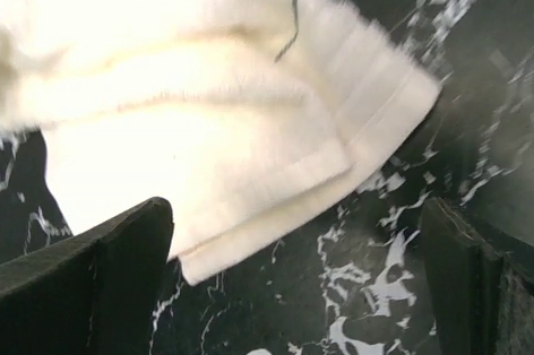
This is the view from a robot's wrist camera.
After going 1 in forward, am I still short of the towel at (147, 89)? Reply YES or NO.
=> YES
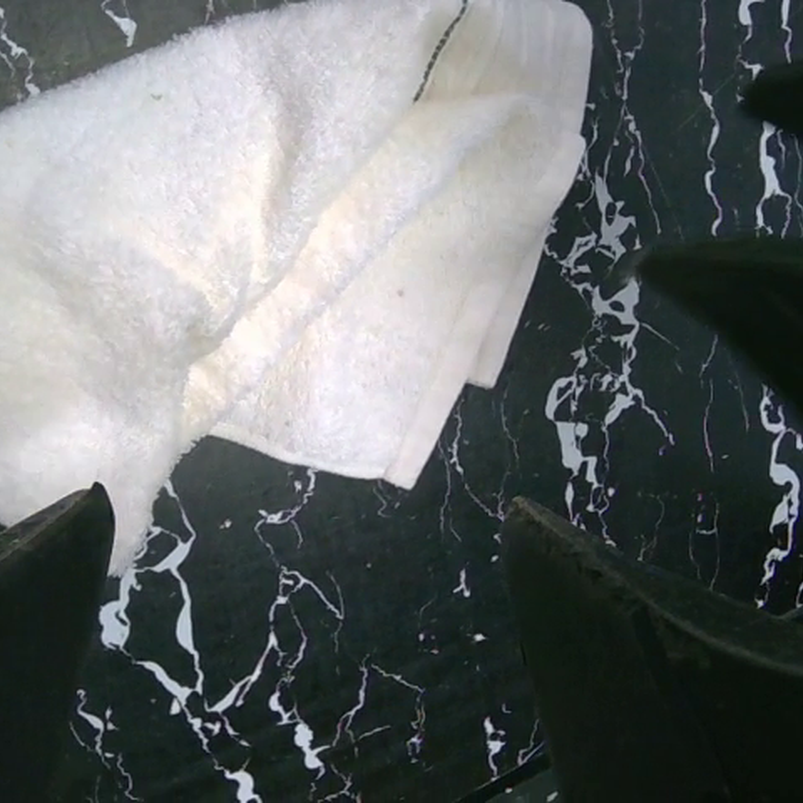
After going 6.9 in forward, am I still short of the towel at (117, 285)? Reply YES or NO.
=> NO
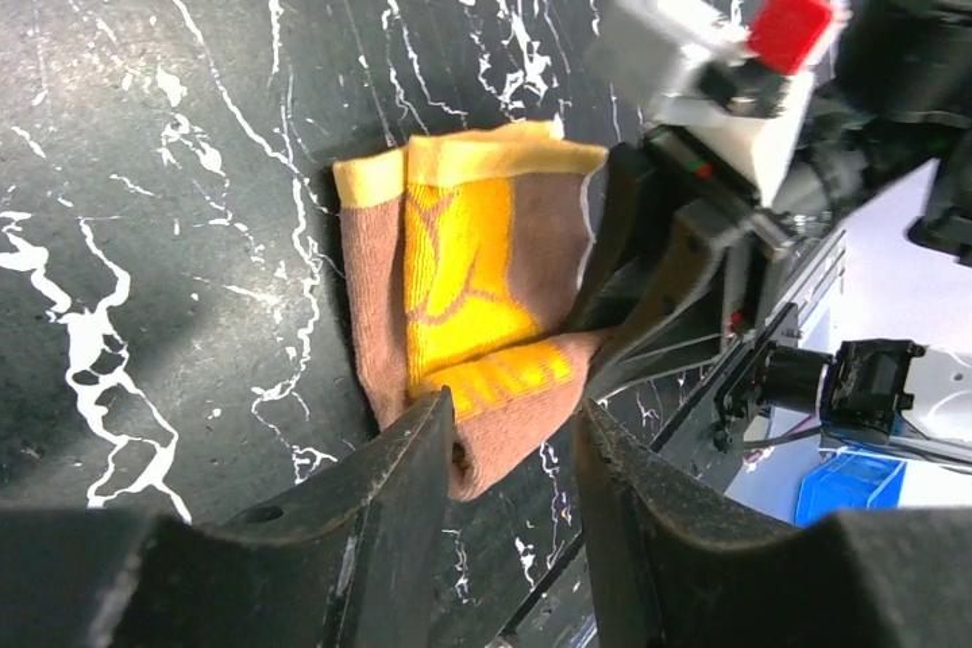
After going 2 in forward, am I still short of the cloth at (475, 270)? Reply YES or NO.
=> YES
